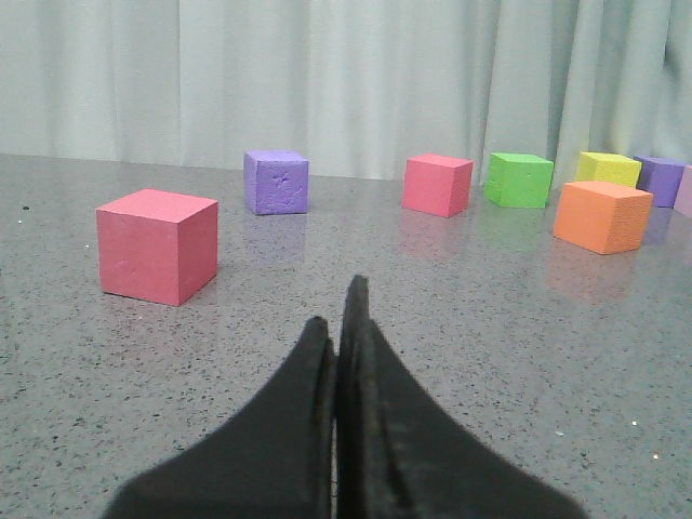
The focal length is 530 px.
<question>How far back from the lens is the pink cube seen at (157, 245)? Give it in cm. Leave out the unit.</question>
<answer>35.1</answer>
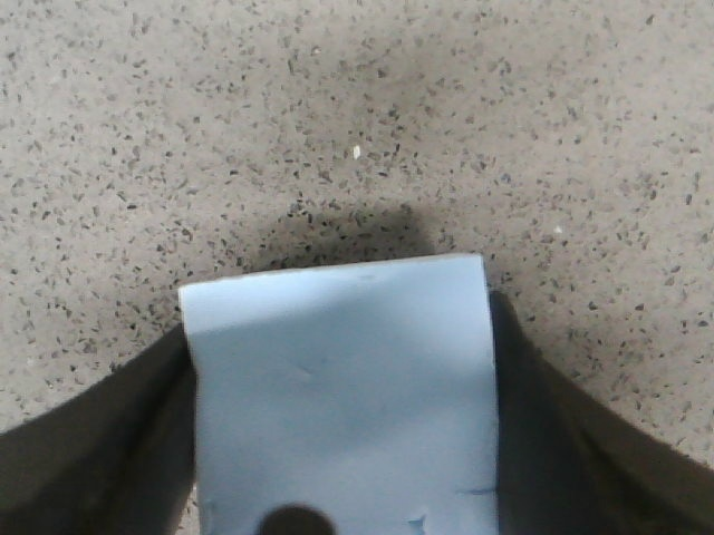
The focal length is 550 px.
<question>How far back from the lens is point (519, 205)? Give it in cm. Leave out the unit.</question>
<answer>16.2</answer>
